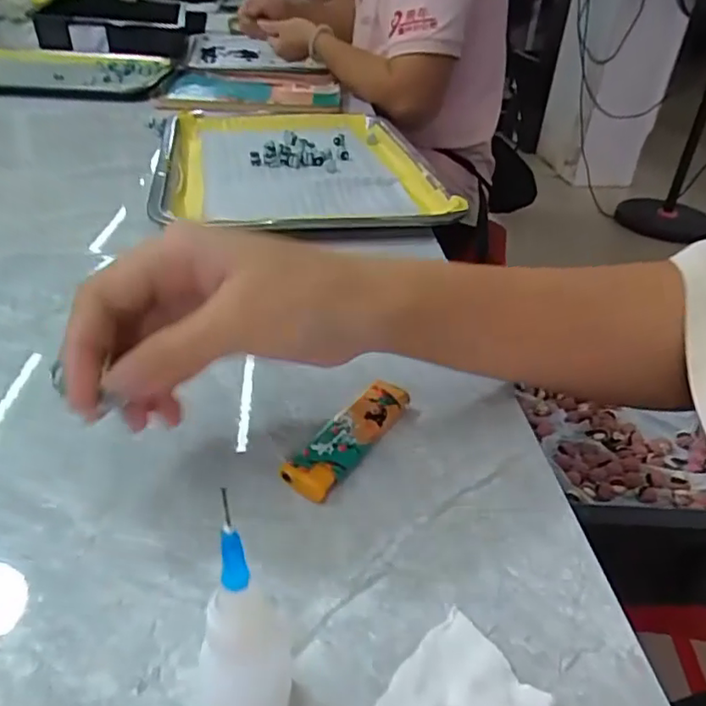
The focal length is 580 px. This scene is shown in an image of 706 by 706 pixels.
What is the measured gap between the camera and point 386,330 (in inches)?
9.45

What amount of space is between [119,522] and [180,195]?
1.183 ft

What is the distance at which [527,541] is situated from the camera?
23.2cm

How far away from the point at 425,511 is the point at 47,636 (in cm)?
14.2

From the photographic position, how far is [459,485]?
0.838 ft

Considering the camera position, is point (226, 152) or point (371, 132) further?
point (371, 132)

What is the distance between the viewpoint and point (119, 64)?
2.945ft

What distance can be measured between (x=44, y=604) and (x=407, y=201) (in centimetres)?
42.4

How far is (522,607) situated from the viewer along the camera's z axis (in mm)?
209

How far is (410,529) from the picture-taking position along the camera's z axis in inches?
9.21

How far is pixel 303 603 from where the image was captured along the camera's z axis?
20.4 cm

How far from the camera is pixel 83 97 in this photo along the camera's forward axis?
0.764m

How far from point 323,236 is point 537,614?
32.6 cm

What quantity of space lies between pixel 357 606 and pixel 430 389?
0.129 m

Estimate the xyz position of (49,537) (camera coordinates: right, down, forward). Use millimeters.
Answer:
(-116, 71, 222)

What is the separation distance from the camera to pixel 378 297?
0.230 m

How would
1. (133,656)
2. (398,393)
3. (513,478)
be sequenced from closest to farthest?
(133,656), (513,478), (398,393)

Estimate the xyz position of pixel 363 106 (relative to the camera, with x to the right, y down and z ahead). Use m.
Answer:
(0.015, -0.363, 0.855)

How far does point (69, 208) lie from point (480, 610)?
45.2cm

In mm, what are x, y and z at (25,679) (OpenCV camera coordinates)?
(-101, 101, 180)

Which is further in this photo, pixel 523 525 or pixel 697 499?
pixel 697 499

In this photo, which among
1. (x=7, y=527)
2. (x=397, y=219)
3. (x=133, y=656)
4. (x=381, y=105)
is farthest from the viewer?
(x=381, y=105)

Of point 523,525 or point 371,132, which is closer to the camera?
point 523,525
